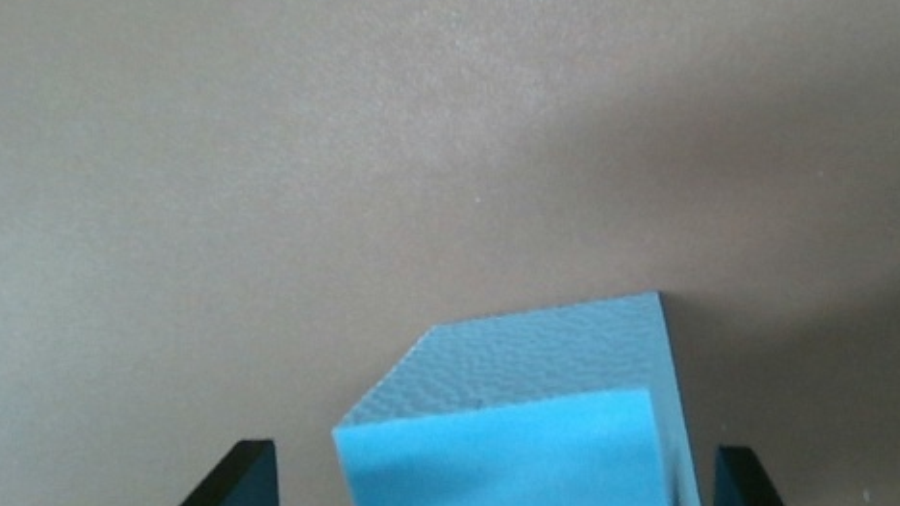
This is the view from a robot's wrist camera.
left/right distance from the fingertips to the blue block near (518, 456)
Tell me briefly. Best guess: 0.5 cm right.
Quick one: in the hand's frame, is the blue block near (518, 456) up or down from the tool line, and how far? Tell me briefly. Just 1.9 cm up.
